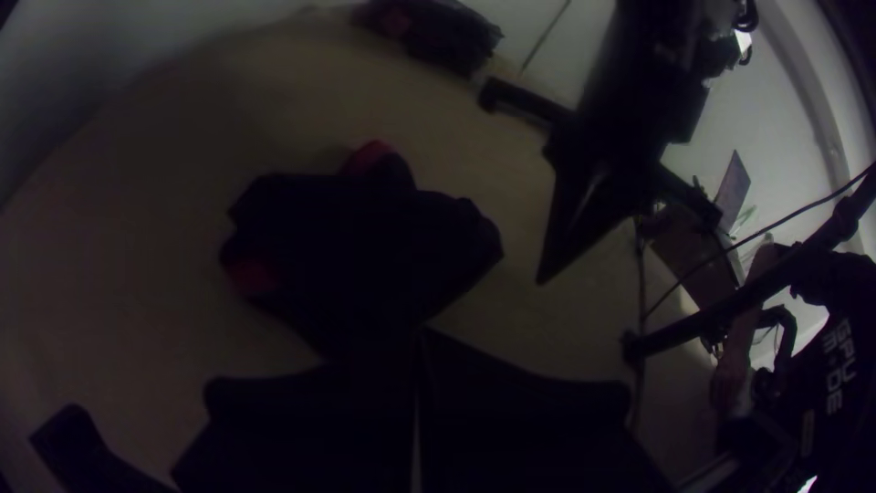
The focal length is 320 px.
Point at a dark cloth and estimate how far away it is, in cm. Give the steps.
Position in the image: (357, 252)
Edge pixels: (284, 175), (427, 318)
Size in pixels = √((427 - 284)² + (318 - 175)²) = 202 px
Real size ≈ 15.6 cm
Distance = focal length × real size / size in pixels = 320 × 15.6 / 202 = 24.7 cm
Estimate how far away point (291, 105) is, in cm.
31.9
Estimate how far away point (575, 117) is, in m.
0.138
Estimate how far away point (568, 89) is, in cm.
115.3
